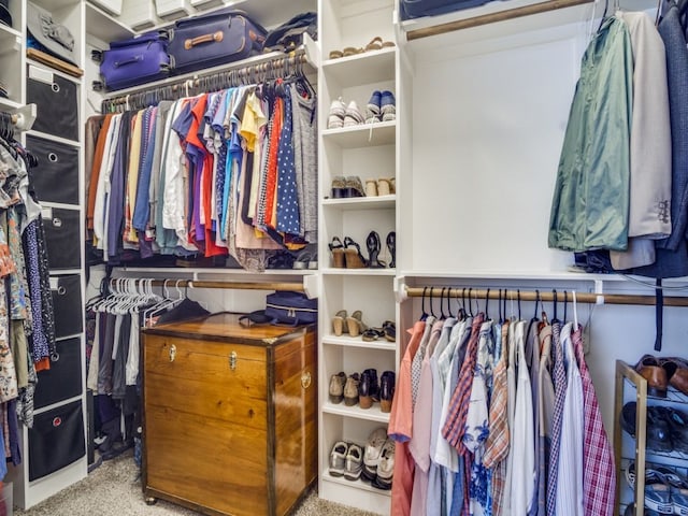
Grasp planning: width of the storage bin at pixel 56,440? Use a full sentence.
The physical width of the storage bin at pixel 56,440 comes out to 0.26 metres.
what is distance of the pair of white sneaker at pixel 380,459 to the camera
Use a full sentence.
The range from the camera to the pair of white sneaker at pixel 380,459 is 1.87 metres.
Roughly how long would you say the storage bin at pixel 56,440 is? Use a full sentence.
In the real world, the longest dimension of the storage bin at pixel 56,440 is about 0.41 metres.
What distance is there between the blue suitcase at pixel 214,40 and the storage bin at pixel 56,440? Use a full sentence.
A straight line from the blue suitcase at pixel 214,40 to the storage bin at pixel 56,440 would be 1.97 metres long.
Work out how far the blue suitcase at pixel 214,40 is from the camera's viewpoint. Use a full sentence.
The blue suitcase at pixel 214,40 lies at roughly 2.08 metres from the camera.
